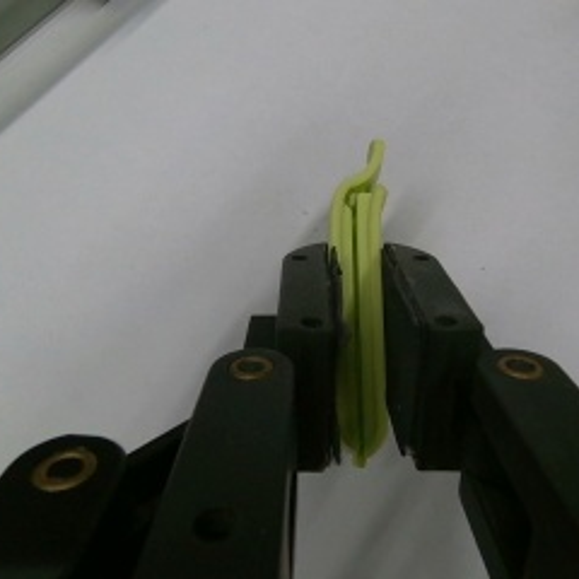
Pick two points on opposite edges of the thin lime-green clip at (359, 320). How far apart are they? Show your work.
Physical size ≈ 5.7 cm
Edge pixels: (358, 175), (360, 464)
Apparent size = sqrt((360 - 358)^2 + (464 - 175)^2) = 289 px
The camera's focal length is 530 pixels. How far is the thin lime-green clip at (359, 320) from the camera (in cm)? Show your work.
Distance = focal length * physical size / apparent size = 530 * 5.7 / 289 = 10.5 cm
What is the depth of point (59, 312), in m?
0.126
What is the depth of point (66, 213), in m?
0.136
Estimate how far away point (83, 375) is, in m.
0.120
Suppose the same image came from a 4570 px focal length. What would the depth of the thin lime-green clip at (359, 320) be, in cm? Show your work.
Distance = focal length * physical size / apparent size = 4570 * 5.7 / 289 = 90.1 cm
